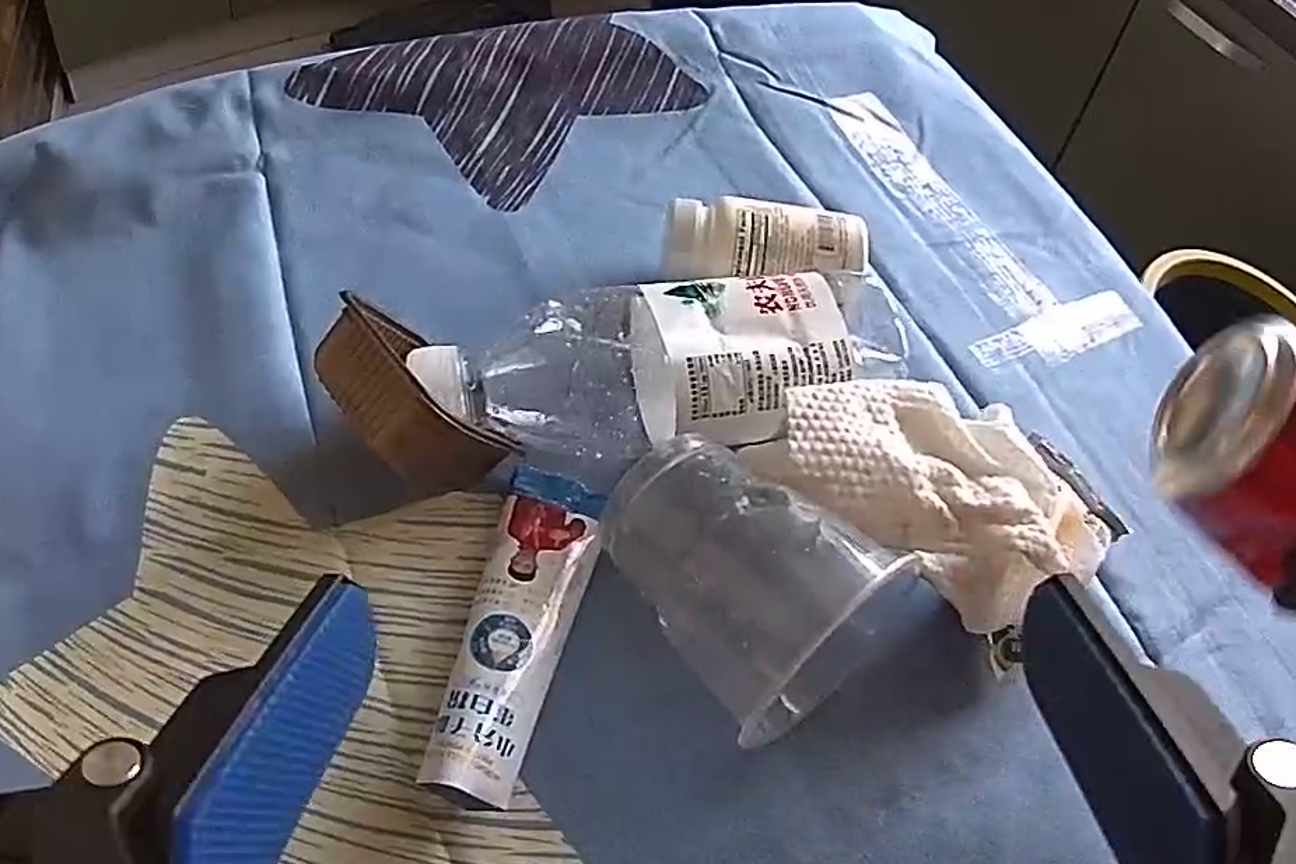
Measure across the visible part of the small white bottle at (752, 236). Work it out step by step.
Actual span ~ 8.5 cm
Edge pixels: (664, 239), (867, 233)
Span in pixels = sqrt((867 - 664)**2 + (239 - 233)**2) = 203 px
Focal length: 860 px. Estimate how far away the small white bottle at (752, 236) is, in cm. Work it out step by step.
Depth = focal length * actual span / span in pixels = 860 * 8.5 / 203 = 36.0 cm
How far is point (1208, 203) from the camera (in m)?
0.835
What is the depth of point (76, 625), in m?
0.237
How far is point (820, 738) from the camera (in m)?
0.267
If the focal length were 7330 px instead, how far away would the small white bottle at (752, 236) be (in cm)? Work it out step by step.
Depth = focal length * actual span / span in pixels = 7330 * 8.5 / 203 = 306.9 cm
